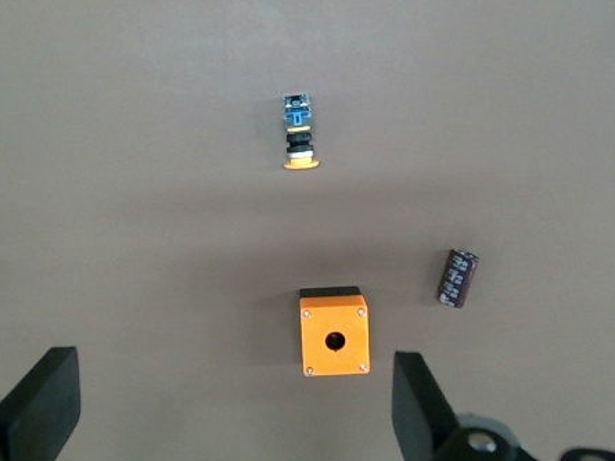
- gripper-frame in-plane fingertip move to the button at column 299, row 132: Right by 0.04 metres, then up by 0.05 metres.
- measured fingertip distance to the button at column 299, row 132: 0.42 metres.
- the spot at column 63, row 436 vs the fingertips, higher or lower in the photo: Lower.
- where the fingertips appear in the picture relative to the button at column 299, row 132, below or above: Below.
